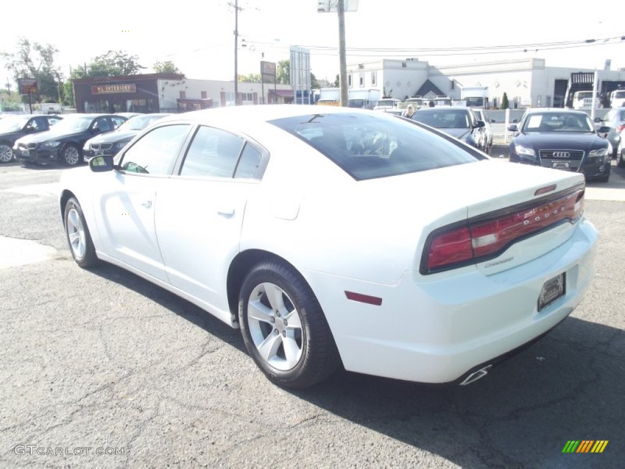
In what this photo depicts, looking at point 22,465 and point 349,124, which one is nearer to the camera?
point 22,465

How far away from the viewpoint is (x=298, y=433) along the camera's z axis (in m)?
2.80

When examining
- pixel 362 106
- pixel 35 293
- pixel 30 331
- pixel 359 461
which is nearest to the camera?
pixel 359 461

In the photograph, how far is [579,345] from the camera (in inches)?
144

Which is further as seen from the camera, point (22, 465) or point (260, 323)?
point (260, 323)

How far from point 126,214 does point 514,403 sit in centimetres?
325

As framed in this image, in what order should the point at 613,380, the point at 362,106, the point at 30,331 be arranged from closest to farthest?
1. the point at 613,380
2. the point at 30,331
3. the point at 362,106

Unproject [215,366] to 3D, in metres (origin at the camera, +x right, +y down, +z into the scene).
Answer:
(-0.64, 0.86, 3.56)

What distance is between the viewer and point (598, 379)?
3.22 meters

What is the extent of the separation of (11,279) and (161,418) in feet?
11.1

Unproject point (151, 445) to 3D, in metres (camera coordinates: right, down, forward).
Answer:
(-0.82, 1.07, 2.75)

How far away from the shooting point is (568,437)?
2678 mm

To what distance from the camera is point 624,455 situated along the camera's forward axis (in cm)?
254

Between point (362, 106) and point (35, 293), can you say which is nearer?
point (35, 293)

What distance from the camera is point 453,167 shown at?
3.44m

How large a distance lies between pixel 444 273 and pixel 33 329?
334 cm

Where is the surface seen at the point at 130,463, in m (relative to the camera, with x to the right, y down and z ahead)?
(-0.88, 1.10, 2.62)

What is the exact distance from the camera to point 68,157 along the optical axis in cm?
1723

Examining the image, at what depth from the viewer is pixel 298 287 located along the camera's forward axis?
2.92 meters

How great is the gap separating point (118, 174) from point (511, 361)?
3.46 meters

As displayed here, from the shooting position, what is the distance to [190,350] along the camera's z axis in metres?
3.81

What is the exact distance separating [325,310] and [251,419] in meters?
0.74

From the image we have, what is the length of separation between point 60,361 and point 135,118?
14723 mm
